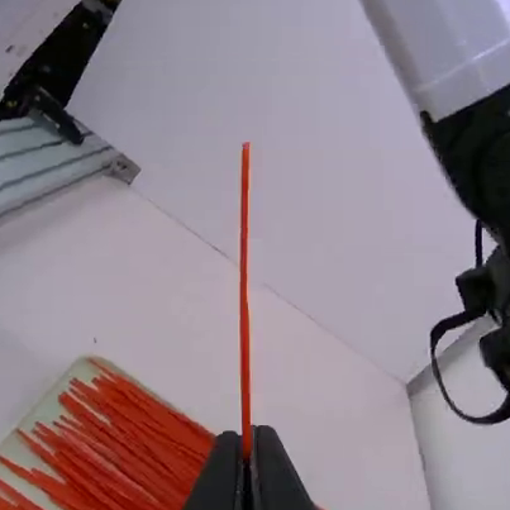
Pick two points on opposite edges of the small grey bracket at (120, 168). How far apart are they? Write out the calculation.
True size ≈ 4.9 cm
Endpoints: (109, 160), (133, 179)
Apparent size = √((133 - 109)² + (179 - 160)²) = 31 px
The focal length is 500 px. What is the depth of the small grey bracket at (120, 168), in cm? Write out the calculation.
Distance = focal length · true size / apparent size = 500 · 4.9 / 31 = 79.0 cm
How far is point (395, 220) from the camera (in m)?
0.801
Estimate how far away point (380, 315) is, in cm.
86.7
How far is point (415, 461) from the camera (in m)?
0.735
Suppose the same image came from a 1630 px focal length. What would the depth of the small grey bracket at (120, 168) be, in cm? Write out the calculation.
Distance = focal length · true size / apparent size = 1630 · 4.9 / 31 = 257.6 cm
